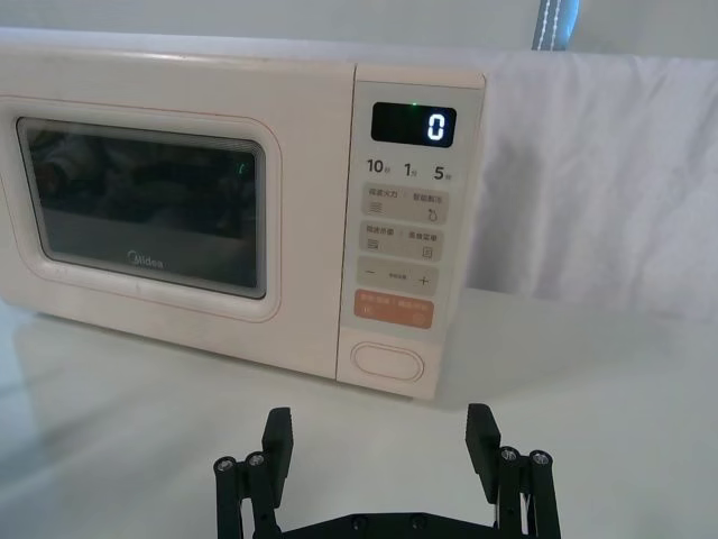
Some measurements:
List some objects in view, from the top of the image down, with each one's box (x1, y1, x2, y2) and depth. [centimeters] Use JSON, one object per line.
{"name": "blue strap", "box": [532, 0, 580, 51], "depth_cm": 63.3}
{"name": "white microwave oven", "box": [0, 29, 486, 398], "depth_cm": 32.0}

